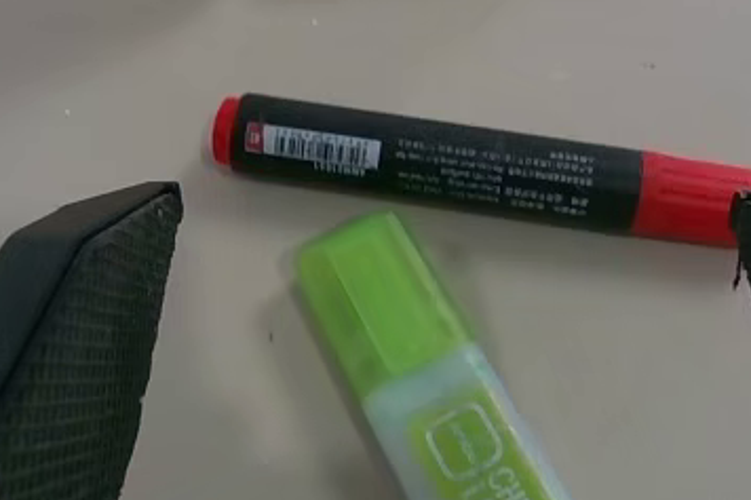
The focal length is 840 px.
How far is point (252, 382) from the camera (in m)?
0.150
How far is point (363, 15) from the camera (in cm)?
19.7
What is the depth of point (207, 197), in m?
0.172
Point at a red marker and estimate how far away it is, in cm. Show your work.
Position in the image: (564, 182)
Opposite edges: (492, 213), (503, 132)
Size in pixels = √((503 - 492)² + (213 - 132)²) = 82 px
Actual size ≈ 1.6 cm
Depth = focal length × actual size / size in pixels = 840 × 1.6 / 82 = 16.4 cm
